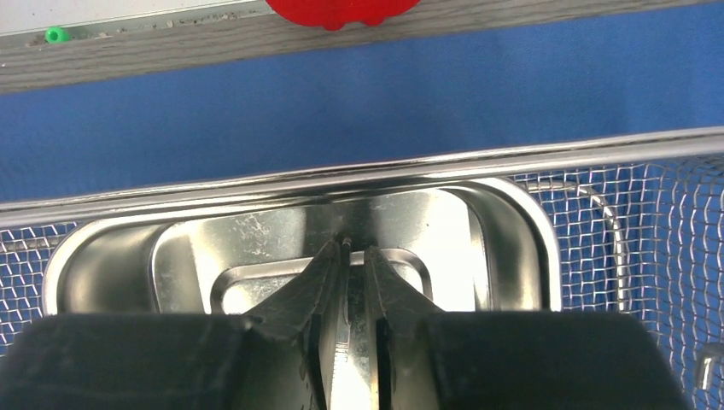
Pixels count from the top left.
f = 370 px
distant one of point (23, 231), point (528, 249): point (23, 231)
distant one of point (599, 272), point (481, 187): point (599, 272)
distant one of point (103, 20), point (643, 119): point (103, 20)
point (173, 231) camera range: 6.0 inches
point (643, 119) / point (23, 231) distance: 10.5 inches
dist point (599, 272) to point (528, 249): 2.4 inches
